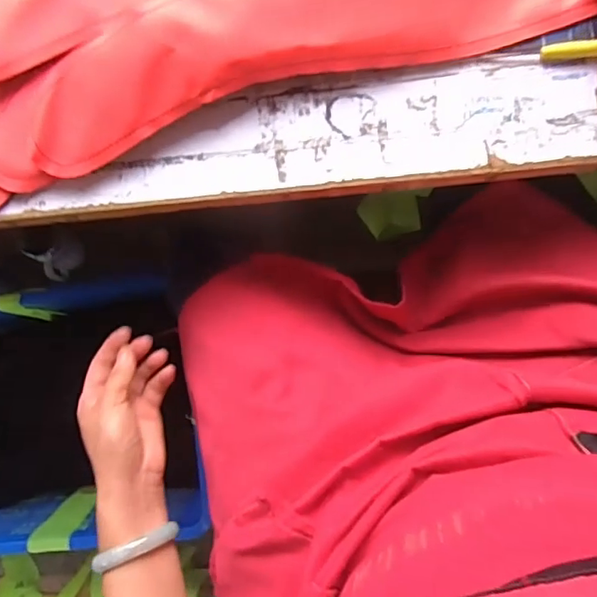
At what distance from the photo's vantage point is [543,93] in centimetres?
42.1

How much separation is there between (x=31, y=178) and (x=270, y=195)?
0.624 ft

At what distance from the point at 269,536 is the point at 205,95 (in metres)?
0.33

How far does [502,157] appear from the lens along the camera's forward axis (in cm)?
41.5

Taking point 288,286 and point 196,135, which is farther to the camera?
point 288,286

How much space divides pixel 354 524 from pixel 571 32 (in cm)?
39.5

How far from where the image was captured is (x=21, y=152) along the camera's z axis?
384 millimetres

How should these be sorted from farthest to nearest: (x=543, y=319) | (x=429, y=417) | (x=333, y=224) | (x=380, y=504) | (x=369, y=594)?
(x=333, y=224), (x=543, y=319), (x=429, y=417), (x=380, y=504), (x=369, y=594)

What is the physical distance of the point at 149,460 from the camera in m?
0.42

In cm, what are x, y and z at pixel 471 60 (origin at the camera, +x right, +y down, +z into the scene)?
(12.7, -18.1, 42.0)

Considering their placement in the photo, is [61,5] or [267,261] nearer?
[61,5]

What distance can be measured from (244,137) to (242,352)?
181 mm

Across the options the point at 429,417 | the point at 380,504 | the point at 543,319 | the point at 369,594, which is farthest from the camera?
the point at 543,319

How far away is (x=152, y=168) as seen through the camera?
0.41 m

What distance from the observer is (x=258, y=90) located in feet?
1.36

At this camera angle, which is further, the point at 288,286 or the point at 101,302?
the point at 101,302

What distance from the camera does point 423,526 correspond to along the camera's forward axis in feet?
1.10

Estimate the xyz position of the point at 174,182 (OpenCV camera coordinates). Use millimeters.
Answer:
(-101, -92, 408)

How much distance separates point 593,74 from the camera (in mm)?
423

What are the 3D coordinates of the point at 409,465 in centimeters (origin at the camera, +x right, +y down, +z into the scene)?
(7.3, 11.5, 37.8)

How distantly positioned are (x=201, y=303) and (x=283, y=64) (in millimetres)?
217

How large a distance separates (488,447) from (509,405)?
0.04 meters

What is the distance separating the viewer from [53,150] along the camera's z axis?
384 mm
